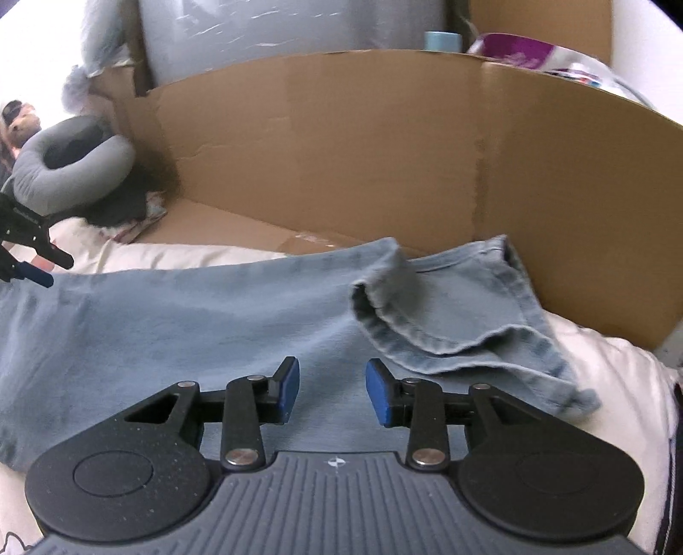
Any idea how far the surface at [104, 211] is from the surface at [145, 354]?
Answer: 35.0 cm
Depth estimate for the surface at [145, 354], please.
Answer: 25.0 cm
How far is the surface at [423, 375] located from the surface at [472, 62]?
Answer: 22.9 cm
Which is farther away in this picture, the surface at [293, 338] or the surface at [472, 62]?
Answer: The surface at [293, 338]
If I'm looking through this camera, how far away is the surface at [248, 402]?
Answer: 8.1 cm
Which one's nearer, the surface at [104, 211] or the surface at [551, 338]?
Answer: The surface at [551, 338]
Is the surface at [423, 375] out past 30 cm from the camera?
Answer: No
